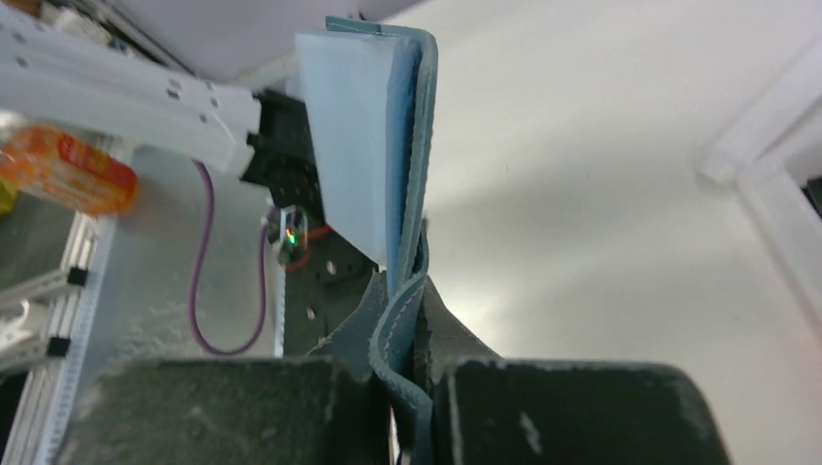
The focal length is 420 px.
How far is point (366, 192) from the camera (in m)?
0.179
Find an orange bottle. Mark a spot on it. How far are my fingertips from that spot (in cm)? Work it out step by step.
Where the fingertips would meet: at (404, 281), depth ≈ 15.0 cm
Orange bottle: at (52, 165), depth ≈ 57.2 cm
Ahead = object depth - fingertip depth = 57.2 - 15.0 = 42.2 cm
Right of the fingertips ≈ -48.9 cm
Down from the fingertips ≈ -11.2 cm
Straight-line distance = sqrt(ahead^2 + right^2 + down^2) = sqrt(42.2^2 + (-48.9)^2 + (-11.2)^2) = 65.6 cm
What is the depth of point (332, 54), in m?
0.163
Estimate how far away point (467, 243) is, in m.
0.405
